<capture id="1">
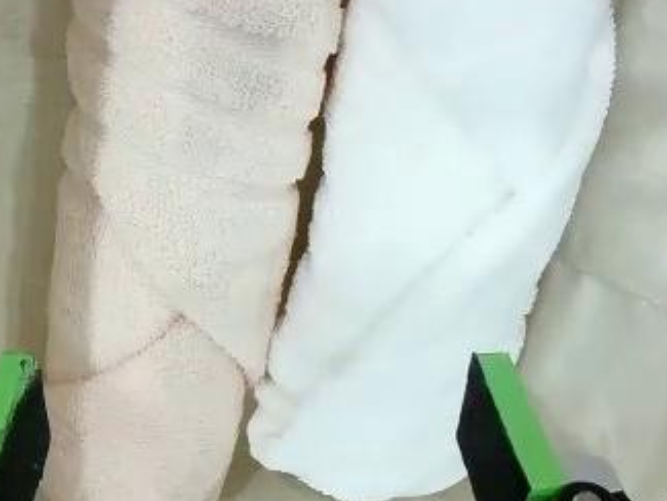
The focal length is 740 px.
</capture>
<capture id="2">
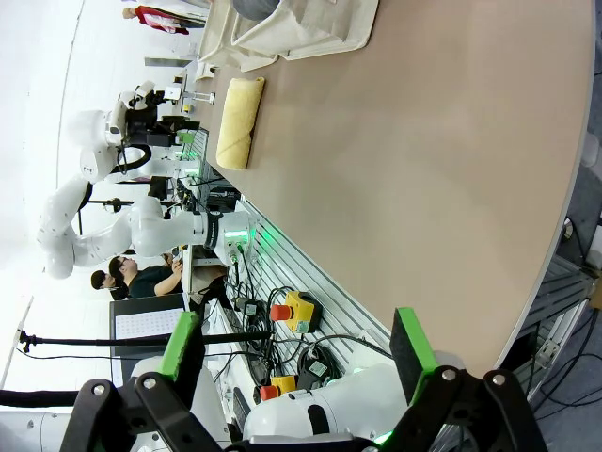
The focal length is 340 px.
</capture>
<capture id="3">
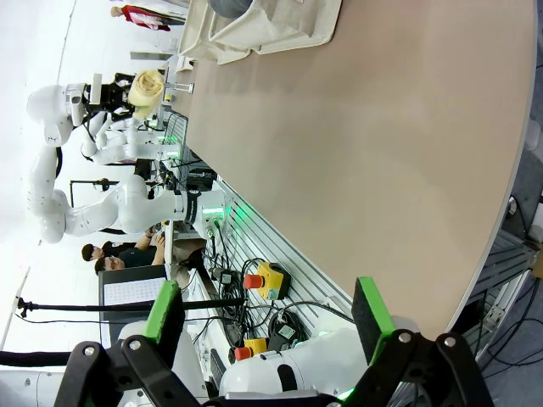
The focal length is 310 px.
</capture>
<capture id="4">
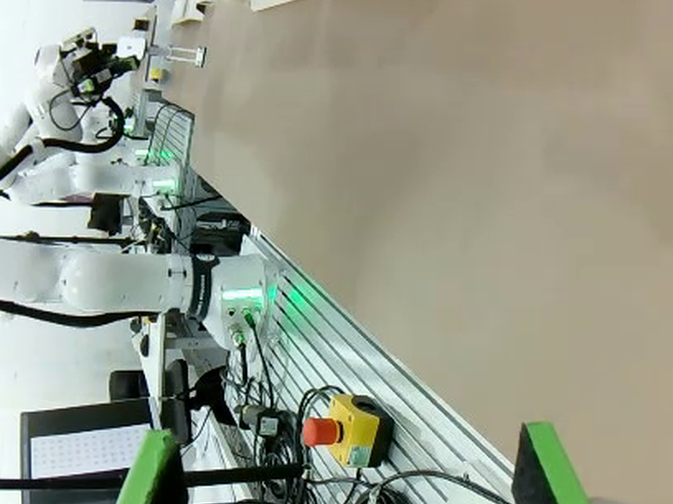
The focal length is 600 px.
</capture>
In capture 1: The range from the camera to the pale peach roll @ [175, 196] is eight inches.
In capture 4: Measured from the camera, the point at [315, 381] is thirty-eight inches away.
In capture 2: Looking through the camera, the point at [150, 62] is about eighty-seven inches away.
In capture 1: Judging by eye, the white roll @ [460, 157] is seven inches from the camera.
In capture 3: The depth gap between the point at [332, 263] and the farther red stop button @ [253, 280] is thirteen inches.
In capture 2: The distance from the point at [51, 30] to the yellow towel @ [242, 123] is two hundred nineteen inches.
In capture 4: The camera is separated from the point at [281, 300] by forty-three inches.
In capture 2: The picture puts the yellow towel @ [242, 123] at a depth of twenty-nine inches.
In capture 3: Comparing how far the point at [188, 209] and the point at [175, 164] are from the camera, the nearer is the point at [188, 209].
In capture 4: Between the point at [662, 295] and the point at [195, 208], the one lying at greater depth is the point at [195, 208].
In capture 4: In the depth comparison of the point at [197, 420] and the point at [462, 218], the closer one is the point at [462, 218].
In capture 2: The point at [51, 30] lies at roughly one hundred forty-one inches from the camera.
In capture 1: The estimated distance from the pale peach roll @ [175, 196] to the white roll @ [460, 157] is three inches.
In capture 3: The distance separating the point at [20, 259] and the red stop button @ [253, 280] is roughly one hundred eighty-six inches.
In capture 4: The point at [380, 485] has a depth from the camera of twenty-eight inches.
